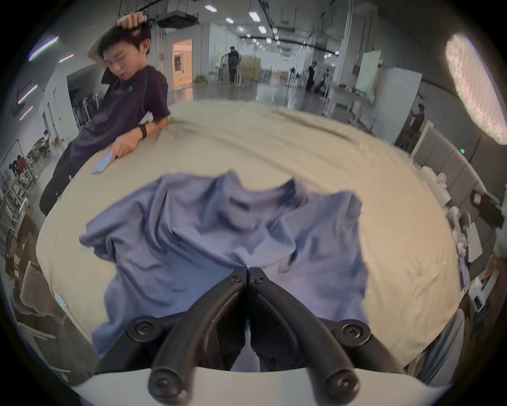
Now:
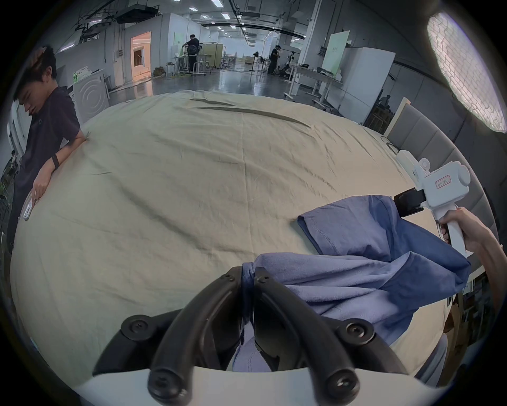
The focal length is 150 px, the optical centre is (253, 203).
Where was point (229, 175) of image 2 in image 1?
[330, 166]
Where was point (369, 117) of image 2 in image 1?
[399, 138]
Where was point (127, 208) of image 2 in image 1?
[277, 170]
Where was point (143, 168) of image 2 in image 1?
[273, 151]
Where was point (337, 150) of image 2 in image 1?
[379, 162]
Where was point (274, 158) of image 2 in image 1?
[348, 161]
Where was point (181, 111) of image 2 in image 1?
[272, 119]
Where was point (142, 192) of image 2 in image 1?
[283, 164]
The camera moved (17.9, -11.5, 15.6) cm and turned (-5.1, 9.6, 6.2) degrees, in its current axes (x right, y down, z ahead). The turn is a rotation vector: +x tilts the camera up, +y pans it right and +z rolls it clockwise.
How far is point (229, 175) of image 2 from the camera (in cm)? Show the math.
Same point in image 1: (330, 166)
Lens distortion: too large to triangulate
Depth ≈ 24.6 cm
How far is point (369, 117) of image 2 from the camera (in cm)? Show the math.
Same point in image 1: (399, 138)
Lens distortion: too large to triangulate
Depth ≈ 180.1 cm
